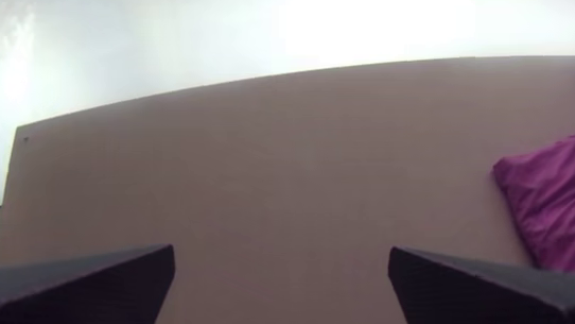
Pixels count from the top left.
Tell me: the point at (x=421, y=85) or the point at (x=499, y=175), which is nearer the camera? The point at (x=499, y=175)
Tell which is farther away: the point at (x=72, y=202) or the point at (x=139, y=0). The point at (x=139, y=0)
please estimate depth for the point at (x=111, y=146) 39.3 centimeters
camera to the point at (x=171, y=172) distance pls 37.7 centimeters
From this vantage point, how far off is the point at (x=107, y=189)? 36.3 centimeters
How far off is the point at (x=111, y=146) from the point at (x=139, y=0)? 21.9 centimeters
